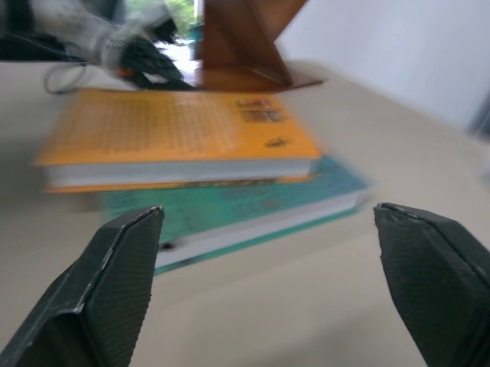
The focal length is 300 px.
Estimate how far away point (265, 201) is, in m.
0.240
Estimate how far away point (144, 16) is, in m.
0.430
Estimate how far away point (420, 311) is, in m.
0.074
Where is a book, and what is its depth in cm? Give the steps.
Location: (116, 138)
Endpoints: (48, 140), (304, 132)
Size in the image = √((304 − 48)² + (140 − 132)²) = 256 px
True size ≈ 23.2 cm
Distance from the camera = focal length × true size / size in the image = 300 × 23.2 / 256 = 27.2 cm
